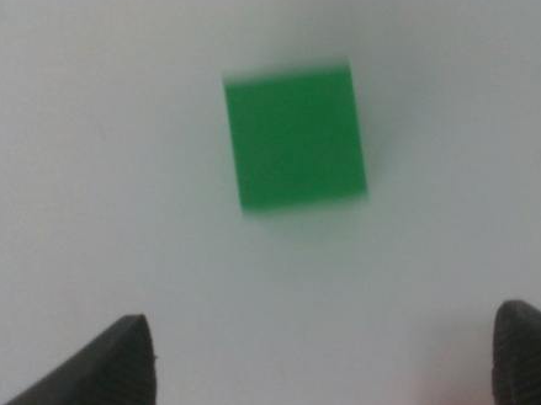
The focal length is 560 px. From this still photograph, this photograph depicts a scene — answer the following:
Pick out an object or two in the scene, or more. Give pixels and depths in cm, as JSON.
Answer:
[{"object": "green cube", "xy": [293, 137], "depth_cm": 20.1}]

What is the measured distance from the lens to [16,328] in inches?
10.44

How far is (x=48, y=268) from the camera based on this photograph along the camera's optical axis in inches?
10.48

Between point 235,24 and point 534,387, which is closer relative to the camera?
point 534,387

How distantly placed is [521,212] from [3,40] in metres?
0.257

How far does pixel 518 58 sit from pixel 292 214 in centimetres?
13.1

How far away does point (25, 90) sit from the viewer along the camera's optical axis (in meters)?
0.273

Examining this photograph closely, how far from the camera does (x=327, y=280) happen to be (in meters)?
0.261

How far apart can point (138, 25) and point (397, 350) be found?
0.644ft

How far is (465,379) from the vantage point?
25.3 cm

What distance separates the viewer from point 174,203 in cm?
26.7

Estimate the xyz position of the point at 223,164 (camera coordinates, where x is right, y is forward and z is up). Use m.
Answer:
(-0.022, 0.267, 0.018)

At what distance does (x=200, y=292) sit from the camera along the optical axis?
264 mm

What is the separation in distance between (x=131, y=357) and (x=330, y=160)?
115 mm

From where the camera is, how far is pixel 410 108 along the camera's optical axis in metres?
0.263

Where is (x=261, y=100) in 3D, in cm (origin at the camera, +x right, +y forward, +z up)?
(-0.3, 20.2, 3.7)
